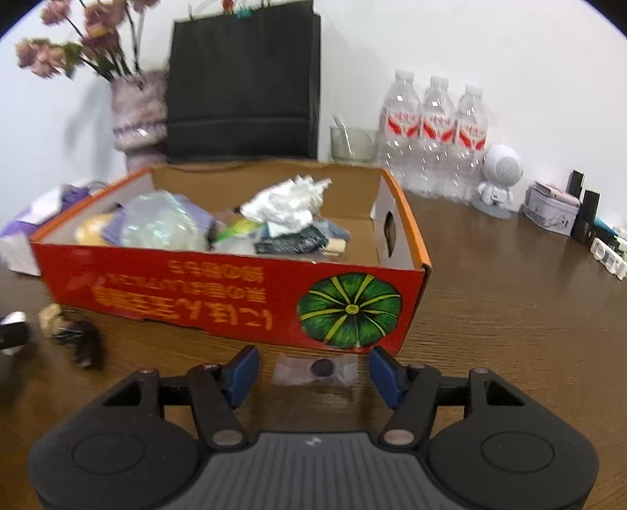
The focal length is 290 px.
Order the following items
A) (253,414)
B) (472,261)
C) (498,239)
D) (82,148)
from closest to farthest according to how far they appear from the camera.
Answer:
(253,414) → (472,261) → (498,239) → (82,148)

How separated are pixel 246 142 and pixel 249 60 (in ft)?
0.456

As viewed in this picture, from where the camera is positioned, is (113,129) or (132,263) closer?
(132,263)

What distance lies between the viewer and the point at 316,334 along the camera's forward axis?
18.0 cm

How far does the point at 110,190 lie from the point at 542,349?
1.594 ft

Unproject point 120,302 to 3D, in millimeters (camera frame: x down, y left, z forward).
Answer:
(15, 151, 189)

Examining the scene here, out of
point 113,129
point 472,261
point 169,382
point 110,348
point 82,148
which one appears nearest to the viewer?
point 169,382

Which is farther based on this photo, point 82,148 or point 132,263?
point 82,148

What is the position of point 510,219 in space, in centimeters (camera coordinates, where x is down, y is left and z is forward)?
(-12.0, -37.1, 45.2)

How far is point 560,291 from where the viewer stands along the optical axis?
0.264 m

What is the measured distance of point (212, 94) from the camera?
37.6 cm

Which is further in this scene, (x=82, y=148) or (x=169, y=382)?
(x=82, y=148)

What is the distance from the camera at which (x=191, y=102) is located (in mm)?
383

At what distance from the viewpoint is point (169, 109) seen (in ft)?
1.271

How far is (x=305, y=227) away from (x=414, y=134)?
354 millimetres

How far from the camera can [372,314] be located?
0.542ft

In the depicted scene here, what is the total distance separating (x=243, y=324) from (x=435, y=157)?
0.441 meters

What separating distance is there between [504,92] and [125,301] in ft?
2.167

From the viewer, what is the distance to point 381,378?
112 mm

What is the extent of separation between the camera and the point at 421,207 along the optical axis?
44.5cm

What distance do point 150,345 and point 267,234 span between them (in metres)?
0.118

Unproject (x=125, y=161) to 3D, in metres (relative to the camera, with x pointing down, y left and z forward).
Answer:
(-0.243, 0.379, 0.456)

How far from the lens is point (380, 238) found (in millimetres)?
299
